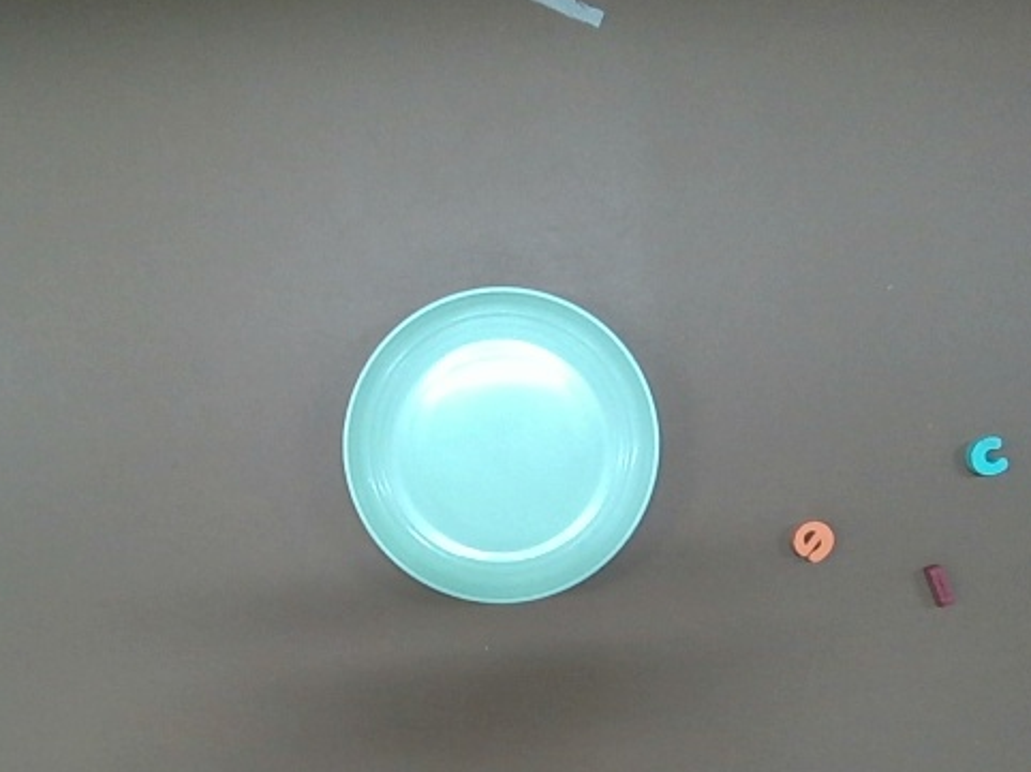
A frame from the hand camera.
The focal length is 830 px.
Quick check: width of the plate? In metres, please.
0.196

